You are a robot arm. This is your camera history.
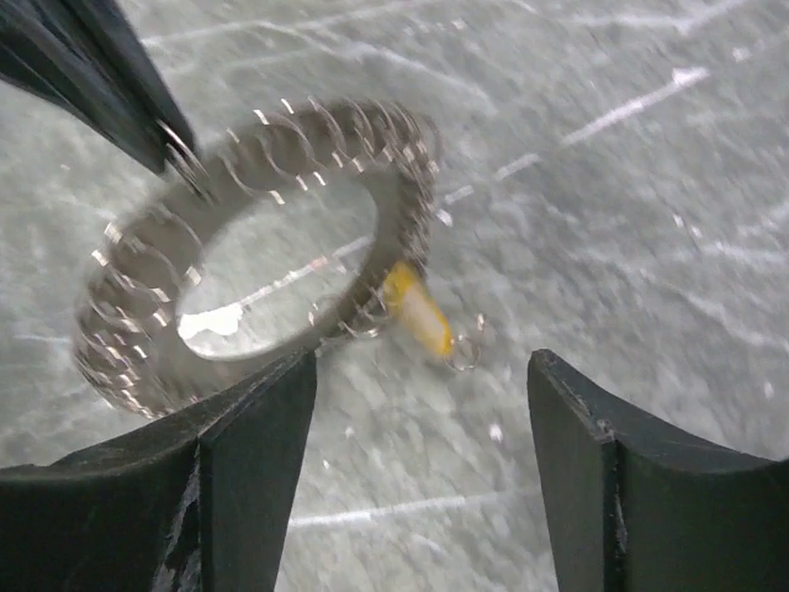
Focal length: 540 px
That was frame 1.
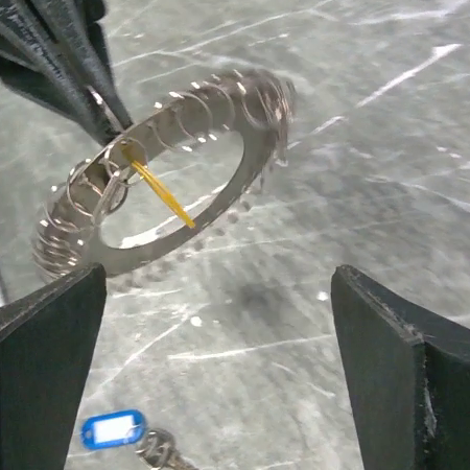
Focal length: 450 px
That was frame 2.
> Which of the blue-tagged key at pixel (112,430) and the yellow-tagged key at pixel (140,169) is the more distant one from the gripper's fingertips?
The blue-tagged key
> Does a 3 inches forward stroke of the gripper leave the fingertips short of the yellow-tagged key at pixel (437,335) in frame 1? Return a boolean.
False
